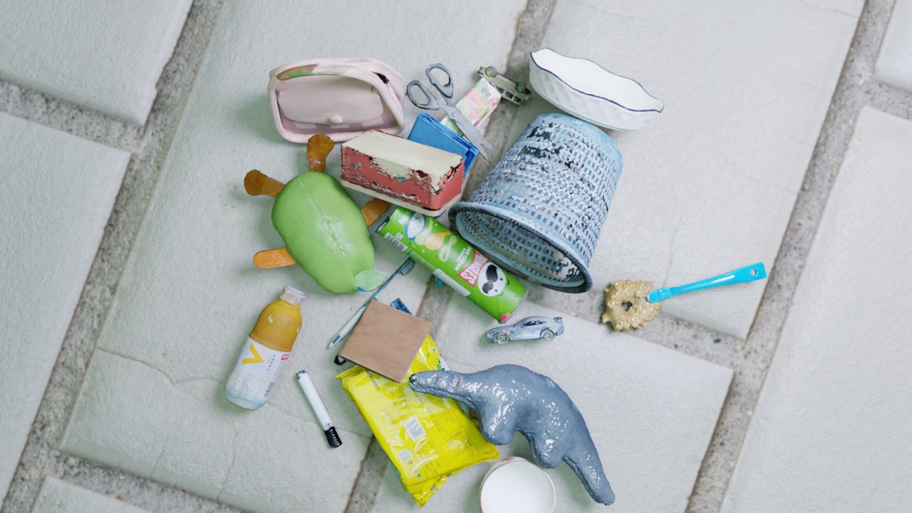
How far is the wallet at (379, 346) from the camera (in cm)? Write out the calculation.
Edge pixels: (400, 311), (368, 370)
True size across the view: about 9.9 cm
Size in the image = sqrt((400 - 368)^2 + (370 - 311)^2) = 67 px
Focal length: about 650 px
Distance = focal length * true size / size in the image = 650 * 9.9 / 67 = 96.0 cm
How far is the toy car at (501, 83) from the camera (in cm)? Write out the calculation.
Edge pixels: (477, 70), (529, 98)
True size across the view: about 9.1 cm
Size in the image = sqrt((529 - 477)^2 + (98 - 70)^2) = 59 px
Distance = focal length * true size / size in the image = 650 * 9.1 / 59 = 100.3 cm
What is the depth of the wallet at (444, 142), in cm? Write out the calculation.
Edge pixels: (414, 122), (472, 165)
True size across the view: about 10.7 cm
Size in the image = sqrt((472 - 414)^2 + (165 - 122)^2) = 72 px
Distance = focal length * true size / size in the image = 650 * 10.7 / 72 = 96.6 cm
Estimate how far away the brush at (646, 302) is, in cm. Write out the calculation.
Edge pixels: (605, 299), (766, 277)
True size across the view: about 24.7 cm
Size in the image = sqrt((766 - 605)^2 + (299 - 277)^2) = 162 px
Distance = focal length * true size / size in the image = 650 * 24.7 / 162 = 99.1 cm
